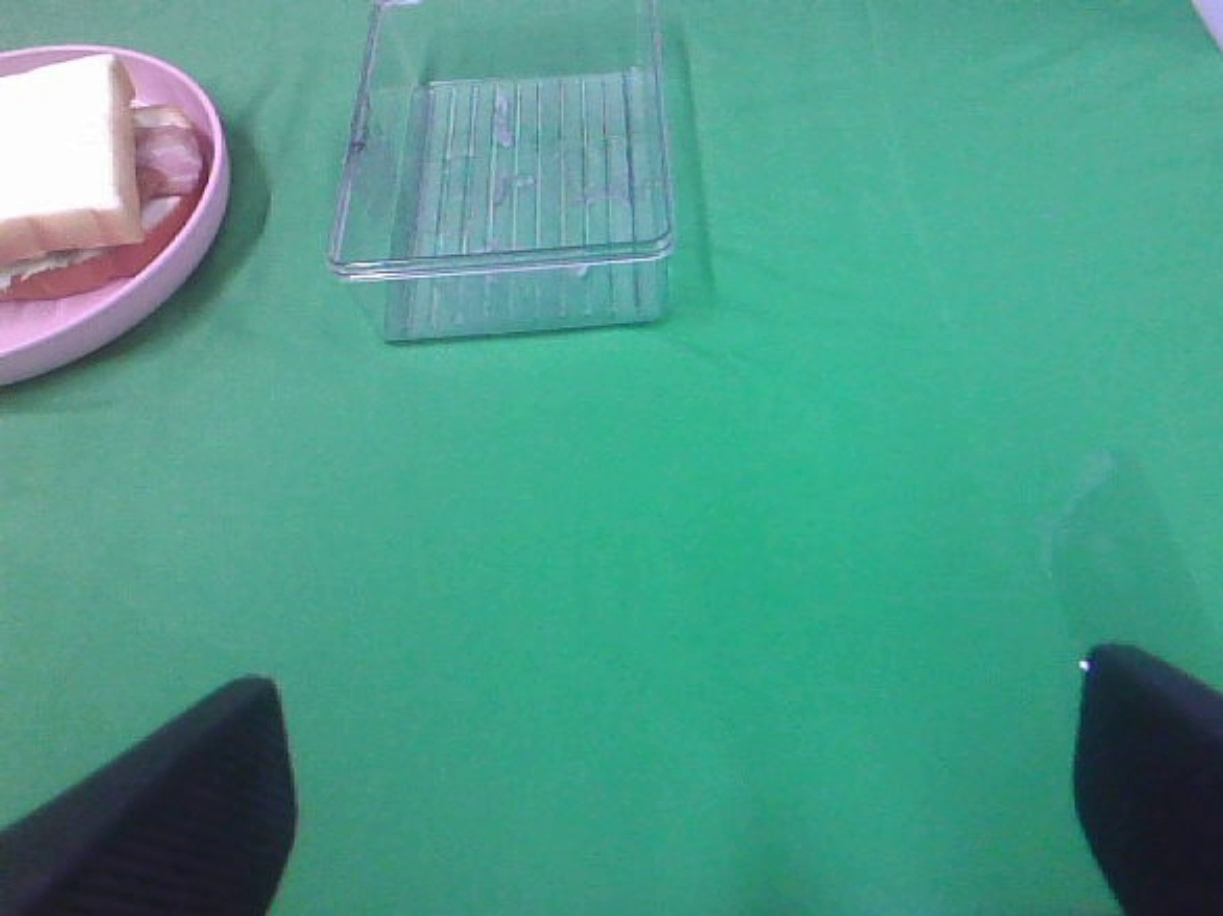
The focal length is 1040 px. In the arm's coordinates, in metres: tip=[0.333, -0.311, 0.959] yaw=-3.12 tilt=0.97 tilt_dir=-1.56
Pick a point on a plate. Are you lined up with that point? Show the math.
Plate: pixel (49, 332)
Spot straight below the gripper: below the image
Offset right in the image ≈ -0.230 m
Offset up in the image ≈ 0.231 m
Image right, in the arm's axes = (cos(yaw), sin(yaw)) = (cos(-3.12), sin(-3.12)) = (-1.000, -0.022)
Image up, in the arm's axes = (-sin(yaw), cos(yaw)) = (0.022, -1.000)
Move = offset right × image right + offset up × image up = -0.230 × (-1.000, -0.022) + 0.231 × (0.022, -1.000) = (0.235, -0.226) m
Target = tip + move = (0.333, -0.311) + (0.235, -0.226) = (0.568, -0.537) m
Length of the move = √(0.235² + (-0.226)²) = 0.326 m
Lined up (within 0.02 m)? 0.326 ≥ 0.02, so no
